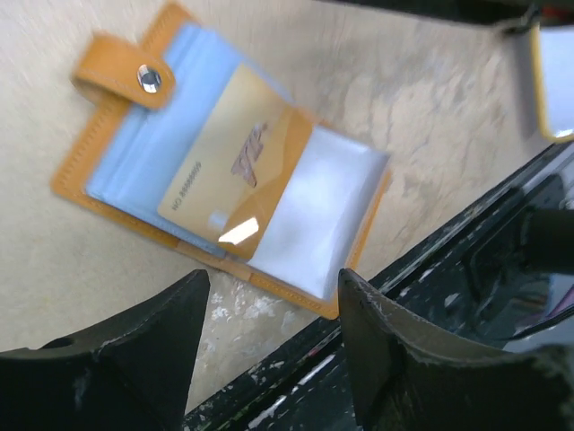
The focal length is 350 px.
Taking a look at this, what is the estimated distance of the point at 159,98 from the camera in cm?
14.8

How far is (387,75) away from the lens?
0.818 feet

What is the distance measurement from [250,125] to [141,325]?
0.119 meters

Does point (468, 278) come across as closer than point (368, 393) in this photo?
No

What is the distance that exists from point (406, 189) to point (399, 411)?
0.213 metres

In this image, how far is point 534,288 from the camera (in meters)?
0.360

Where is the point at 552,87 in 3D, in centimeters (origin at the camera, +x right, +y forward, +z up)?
(25.5, 33.7, 12.8)

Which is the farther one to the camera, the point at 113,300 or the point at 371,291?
the point at 113,300

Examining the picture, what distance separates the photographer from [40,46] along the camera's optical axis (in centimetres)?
14.0

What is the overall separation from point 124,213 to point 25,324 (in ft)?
0.191

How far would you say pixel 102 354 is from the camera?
64 mm

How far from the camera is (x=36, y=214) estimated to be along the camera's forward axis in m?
0.141

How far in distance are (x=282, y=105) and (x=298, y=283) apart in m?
0.096

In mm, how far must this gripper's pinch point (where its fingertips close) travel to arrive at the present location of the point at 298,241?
46

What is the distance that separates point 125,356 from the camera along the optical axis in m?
0.072

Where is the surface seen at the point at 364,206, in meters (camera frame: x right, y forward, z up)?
(0.040, 0.193, 0.006)

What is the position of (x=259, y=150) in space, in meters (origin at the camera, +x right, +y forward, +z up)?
(-0.016, 0.180, 0.035)

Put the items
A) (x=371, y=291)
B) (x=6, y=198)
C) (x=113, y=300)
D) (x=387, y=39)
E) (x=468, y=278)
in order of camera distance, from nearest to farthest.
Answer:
(x=371, y=291) → (x=6, y=198) → (x=113, y=300) → (x=387, y=39) → (x=468, y=278)

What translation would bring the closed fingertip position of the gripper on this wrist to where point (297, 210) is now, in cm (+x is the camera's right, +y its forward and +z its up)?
(1.1, 4.5, 2.9)

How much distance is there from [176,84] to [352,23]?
0.454 feet

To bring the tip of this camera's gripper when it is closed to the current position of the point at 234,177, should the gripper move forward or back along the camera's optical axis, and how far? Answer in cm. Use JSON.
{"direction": "forward", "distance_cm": 2.4}

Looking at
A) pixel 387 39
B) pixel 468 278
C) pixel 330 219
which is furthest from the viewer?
pixel 468 278

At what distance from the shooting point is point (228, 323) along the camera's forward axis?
0.618 ft

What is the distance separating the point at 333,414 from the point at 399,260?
116 millimetres

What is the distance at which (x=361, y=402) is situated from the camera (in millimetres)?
104

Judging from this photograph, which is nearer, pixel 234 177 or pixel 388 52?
pixel 234 177

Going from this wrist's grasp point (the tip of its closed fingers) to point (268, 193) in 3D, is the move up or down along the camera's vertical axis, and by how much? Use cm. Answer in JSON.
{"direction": "up", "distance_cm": 3.8}
